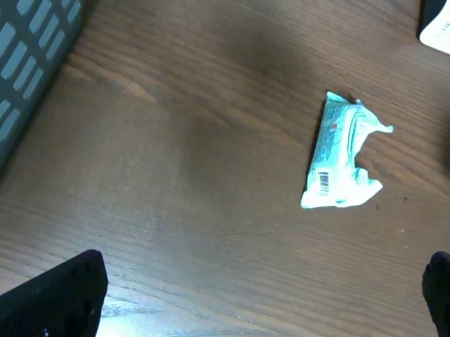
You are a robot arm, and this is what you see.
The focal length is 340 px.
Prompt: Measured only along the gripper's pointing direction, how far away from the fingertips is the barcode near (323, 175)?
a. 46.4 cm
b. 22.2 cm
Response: b. 22.2 cm

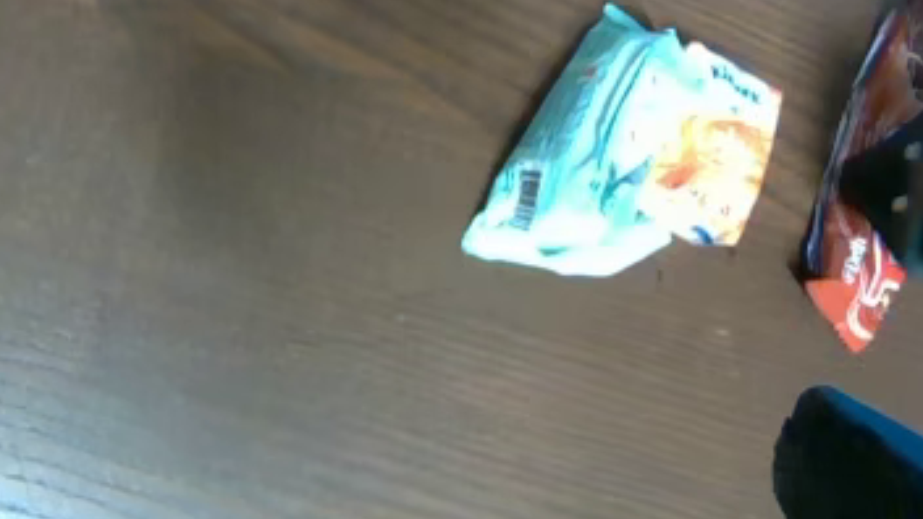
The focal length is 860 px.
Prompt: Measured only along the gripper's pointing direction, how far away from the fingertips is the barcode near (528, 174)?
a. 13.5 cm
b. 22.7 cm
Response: b. 22.7 cm

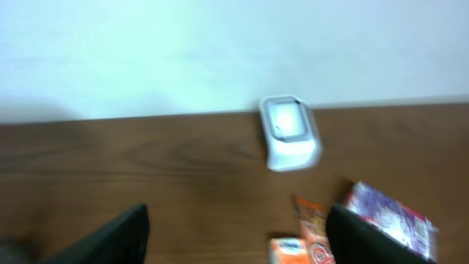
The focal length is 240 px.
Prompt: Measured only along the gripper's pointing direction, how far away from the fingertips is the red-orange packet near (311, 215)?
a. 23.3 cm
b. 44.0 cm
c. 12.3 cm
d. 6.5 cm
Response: a. 23.3 cm

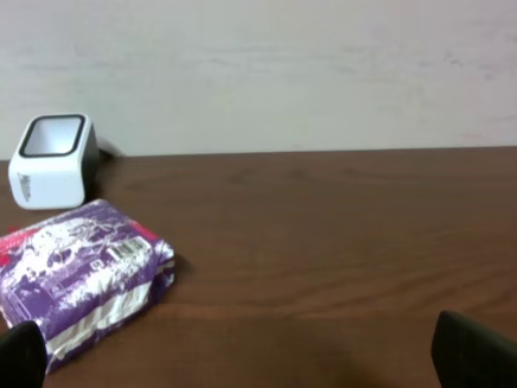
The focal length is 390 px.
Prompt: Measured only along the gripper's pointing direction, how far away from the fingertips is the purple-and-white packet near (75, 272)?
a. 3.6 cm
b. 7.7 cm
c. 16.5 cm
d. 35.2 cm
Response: c. 16.5 cm

